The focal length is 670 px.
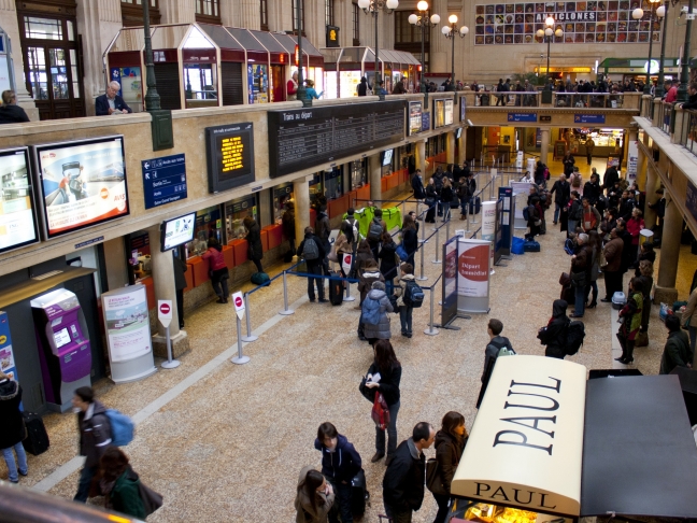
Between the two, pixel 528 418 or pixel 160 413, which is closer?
pixel 528 418

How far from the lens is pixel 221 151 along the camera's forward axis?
13.0 meters

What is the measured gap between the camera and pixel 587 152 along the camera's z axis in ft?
128

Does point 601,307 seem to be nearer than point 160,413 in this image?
No

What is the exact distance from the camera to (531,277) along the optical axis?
16.8 metres

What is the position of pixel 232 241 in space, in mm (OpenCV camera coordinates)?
(-2830, -487, 16461)

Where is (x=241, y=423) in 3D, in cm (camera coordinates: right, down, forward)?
(-151, 229, 950)

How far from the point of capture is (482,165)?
126ft

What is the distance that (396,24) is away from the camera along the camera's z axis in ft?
161

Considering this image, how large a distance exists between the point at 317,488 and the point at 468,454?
1.35m

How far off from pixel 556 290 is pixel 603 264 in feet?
4.05

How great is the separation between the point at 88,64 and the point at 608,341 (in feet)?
51.4

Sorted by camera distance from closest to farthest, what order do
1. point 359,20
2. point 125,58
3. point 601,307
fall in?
1. point 601,307
2. point 125,58
3. point 359,20

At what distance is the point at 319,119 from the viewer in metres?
17.1

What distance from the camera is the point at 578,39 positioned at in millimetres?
47684

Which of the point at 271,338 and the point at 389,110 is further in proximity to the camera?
the point at 389,110

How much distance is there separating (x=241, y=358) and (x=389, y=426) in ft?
14.1

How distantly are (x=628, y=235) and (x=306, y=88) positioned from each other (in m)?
8.59

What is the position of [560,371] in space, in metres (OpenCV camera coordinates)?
(1.94, 1.01, 6.12)

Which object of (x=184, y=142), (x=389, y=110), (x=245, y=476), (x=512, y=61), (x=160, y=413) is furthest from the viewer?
(x=512, y=61)

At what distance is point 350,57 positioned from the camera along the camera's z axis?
32157mm

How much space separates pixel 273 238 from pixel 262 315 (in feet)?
14.5

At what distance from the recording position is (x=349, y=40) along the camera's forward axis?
127 feet
